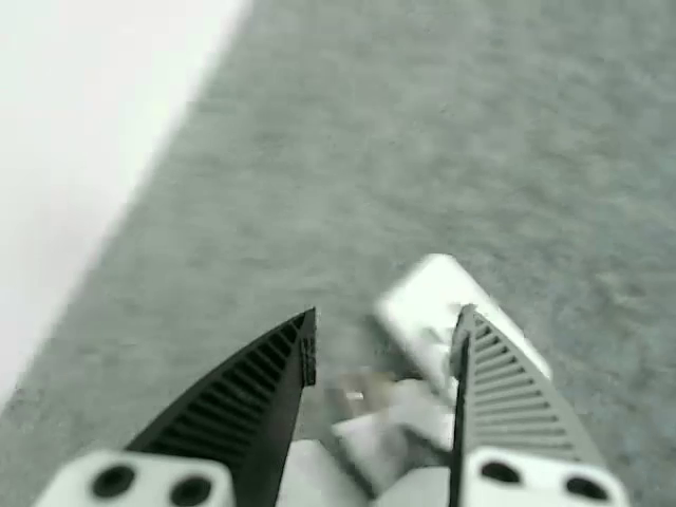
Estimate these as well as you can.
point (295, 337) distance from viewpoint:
11.9 cm
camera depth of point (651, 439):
13.0 cm
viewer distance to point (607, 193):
14.8 cm
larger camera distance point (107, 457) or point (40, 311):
point (40, 311)
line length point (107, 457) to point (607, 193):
14.8 cm
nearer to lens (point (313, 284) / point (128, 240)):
point (313, 284)
